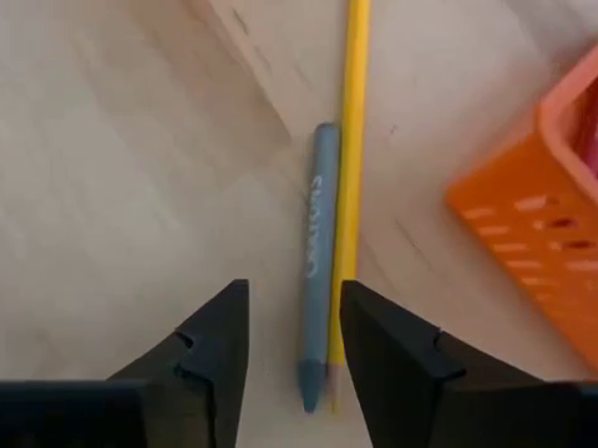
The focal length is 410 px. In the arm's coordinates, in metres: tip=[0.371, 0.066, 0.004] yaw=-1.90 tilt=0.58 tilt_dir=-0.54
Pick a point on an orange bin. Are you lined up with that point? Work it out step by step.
Orange bin: at (578, 253)
Where the gripper would land: (289, 298)
Offset right in the image ≈ 0.066 m
Offset up in the image ≈ 0.010 m
Image right, in the arm's axes = (cos(yaw), sin(yaw)) = (cos(-1.90), sin(-1.90)) = (-0.323, -0.946)
Image up, in the arm's axes = (-sin(yaw), cos(yaw)) = (0.946, -0.323)
Move = offset right × image right + offset up × image up = 0.066 × (-0.323, -0.946) + 0.010 × (0.946, -0.323) = (-0.012, -0.066) m
New position = tip + move = (0.371, 0.066) + (-0.012, -0.066) = (0.359, 0.000) m
Distance to move = √((-0.012)² + (-0.066)²) = 0.067 m
Lined up (within 0.02 m)? 0.067 ≥ 0.02, so no
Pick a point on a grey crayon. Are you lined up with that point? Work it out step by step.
Grey crayon: at (312, 366)
Where the gripper would land: (289, 298)
Offset right in the image ≈ 0.006 m
Offset up in the image ≈ -0.020 m
Image right, in the arm's axes = (cos(yaw), sin(yaw)) = (cos(-1.90), sin(-1.90)) = (-0.323, -0.946)
Image up, in the arm's axes = (-sin(yaw), cos(yaw)) = (0.946, -0.323)
Move = offset right × image right + offset up × image up = 0.006 × (-0.323, -0.946) + (-0.020) × (0.946, -0.323) = (-0.021, 0.001) m
New position = tip + move = (0.371, 0.066) + (-0.021, 0.001) = (0.350, 0.067) m
Distance to move = √((-0.021)² + 0.001²) = 0.021 m
Lined up (within 0.02 m)? 0.021 ≥ 0.02, so no
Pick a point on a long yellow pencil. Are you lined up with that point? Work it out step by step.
Long yellow pencil: at (348, 207)
Where the gripper would land: (289, 298)
Offset right in the image ≈ 0.019 m
Offset up in the image ≈ 0.029 m
Image right, in the arm's axes = (cos(yaw), sin(yaw)) = (cos(-1.90), sin(-1.90)) = (-0.323, -0.946)
Image up, in the arm's axes = (-sin(yaw), cos(yaw)) = (0.946, -0.323)
Move = offset right × image right + offset up × image up = 0.019 × (-0.323, -0.946) + 0.029 × (0.946, -0.323) = (0.021, -0.027) m
New position = tip + move = (0.371, 0.066) + (0.021, -0.027) = (0.392, 0.039) m
Distance to move = √(0.021² + (-0.027)²) = 0.034 m
Lined up (within 0.02 m)? 0.034 ≥ 0.02, so no
